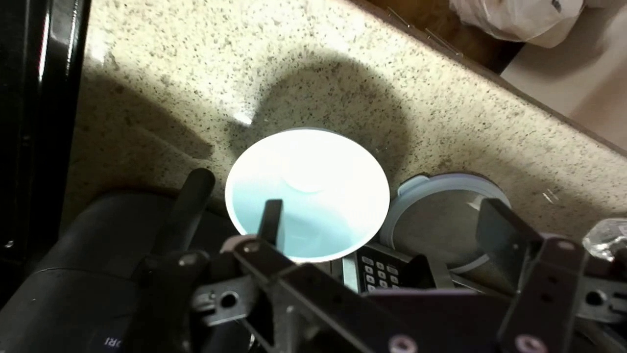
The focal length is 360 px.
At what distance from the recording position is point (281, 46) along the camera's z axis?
38.9cm

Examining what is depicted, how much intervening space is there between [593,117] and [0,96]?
40.37 inches

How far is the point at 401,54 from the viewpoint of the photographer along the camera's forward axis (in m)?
0.392

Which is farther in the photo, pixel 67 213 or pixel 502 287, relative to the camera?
pixel 502 287

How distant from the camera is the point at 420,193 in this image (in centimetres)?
47.7

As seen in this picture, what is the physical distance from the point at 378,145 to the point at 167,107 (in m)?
0.261

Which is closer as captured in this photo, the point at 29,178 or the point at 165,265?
the point at 165,265

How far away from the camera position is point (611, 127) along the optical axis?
0.748m

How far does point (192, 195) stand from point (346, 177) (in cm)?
18.4

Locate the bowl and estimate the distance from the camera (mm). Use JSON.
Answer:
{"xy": [308, 190], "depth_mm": 482}

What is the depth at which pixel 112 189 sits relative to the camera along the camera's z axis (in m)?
0.487

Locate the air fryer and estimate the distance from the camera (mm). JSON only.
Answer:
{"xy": [74, 294], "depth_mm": 336}

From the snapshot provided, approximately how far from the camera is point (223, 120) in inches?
17.19

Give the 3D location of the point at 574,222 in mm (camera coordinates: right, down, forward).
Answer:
(372, 65, 517)

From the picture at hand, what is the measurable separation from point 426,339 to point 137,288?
1.176 ft

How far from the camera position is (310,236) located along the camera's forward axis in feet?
1.535

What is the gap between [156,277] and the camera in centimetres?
10.0

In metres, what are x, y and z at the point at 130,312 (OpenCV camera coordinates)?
(-0.176, 0.128, 0.342)

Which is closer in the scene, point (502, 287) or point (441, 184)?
point (441, 184)
